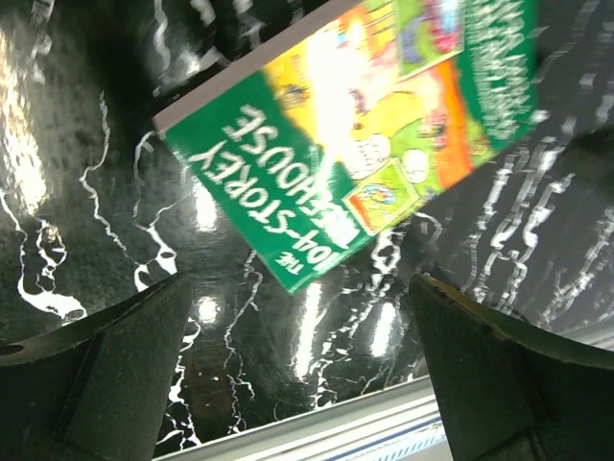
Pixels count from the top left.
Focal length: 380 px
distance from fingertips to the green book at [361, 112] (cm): 9.4
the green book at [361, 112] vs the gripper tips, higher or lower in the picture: higher
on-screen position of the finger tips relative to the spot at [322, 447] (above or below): above
